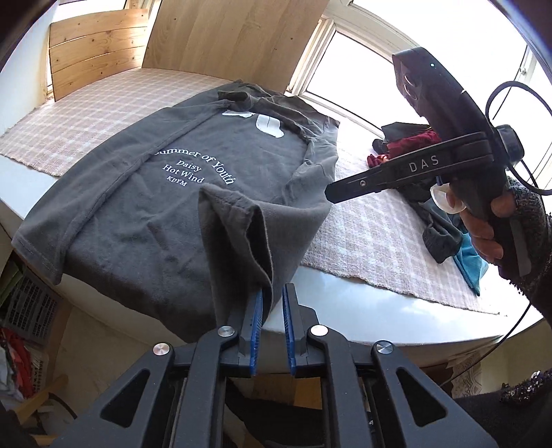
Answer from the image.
Question: Let me know the depth of the point at 376,370. Answer in millimeters. Tell me briefly.
Answer: Looks like 56 mm.

Question: Quick one: depth of the point at 313,56 in millimeters? Answer in a sentence.
Answer: It's about 535 mm away.

Question: I want to know how far the point at 442,272 is from the camera. Answer in millimeters. Tell me briefly.
Answer: 319 mm or so.

